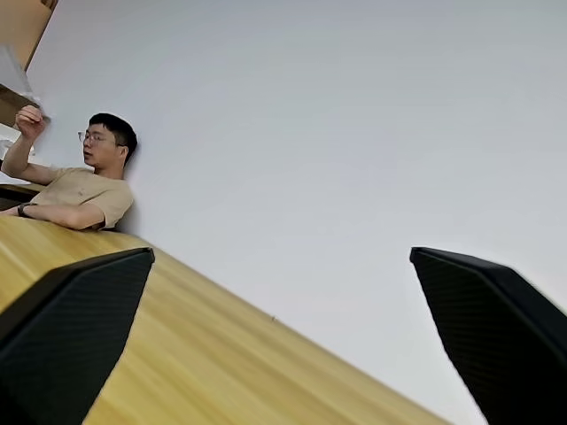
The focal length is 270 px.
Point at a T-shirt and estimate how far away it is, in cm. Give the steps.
Location: (75, 186)
Edges: (52, 182), (128, 208)
Apparent size = sqrt((128 - 52)^2 + (208 - 182)^2) = 80 px
Physical size: about 30.8 cm
Distance from the camera = focal length * physical size / apparent size = 270 * 30.8 / 80 = 104.0 cm
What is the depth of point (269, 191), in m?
0.877
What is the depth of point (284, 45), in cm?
93.1
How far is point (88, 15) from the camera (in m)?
1.351
